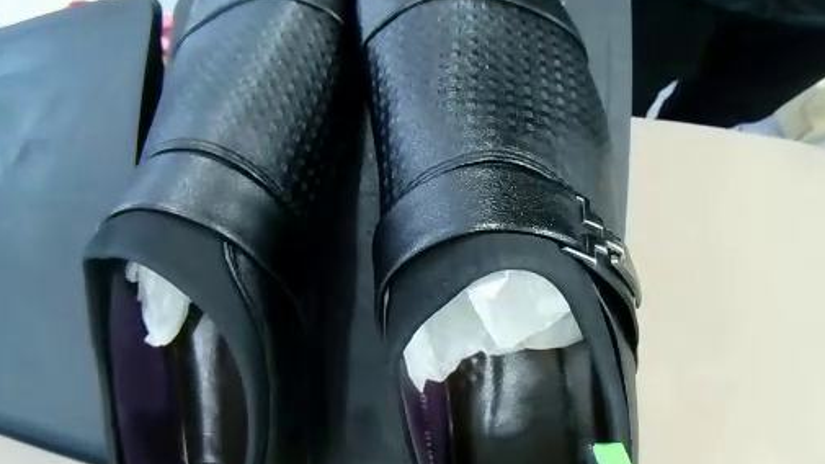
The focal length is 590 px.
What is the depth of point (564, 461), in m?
0.171
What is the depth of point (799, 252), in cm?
29.7
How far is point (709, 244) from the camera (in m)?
0.307
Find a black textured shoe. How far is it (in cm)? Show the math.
Pixel: (489, 124)
Endpoints: (377, 275), (626, 255)
Size in the image = √((626 - 377)² + (275 - 255)²) = 250 px
Real size ≈ 6.9 cm
Depth = focal length · real size / size in the image = 590 · 6.9 / 250 = 16.3 cm
